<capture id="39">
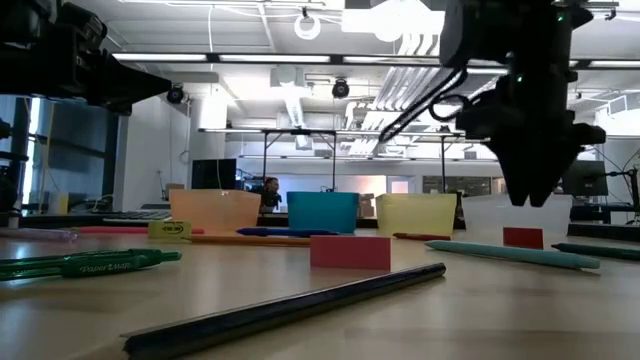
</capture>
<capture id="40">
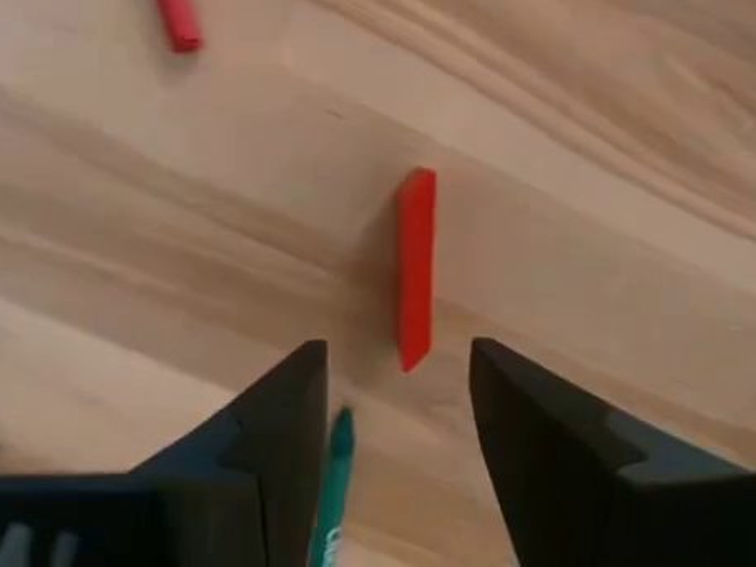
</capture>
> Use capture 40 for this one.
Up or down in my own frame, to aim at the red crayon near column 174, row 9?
In the picture, up.
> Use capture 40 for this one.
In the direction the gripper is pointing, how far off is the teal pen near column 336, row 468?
About 1.3 inches.
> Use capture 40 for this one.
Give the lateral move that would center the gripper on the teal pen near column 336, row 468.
For the teal pen near column 336, row 468: 0.6 inches to the left.
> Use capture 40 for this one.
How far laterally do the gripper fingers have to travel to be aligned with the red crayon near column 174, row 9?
Estimate: 2.1 inches to the left.
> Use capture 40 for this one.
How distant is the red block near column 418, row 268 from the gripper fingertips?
Looks like 1.6 inches.
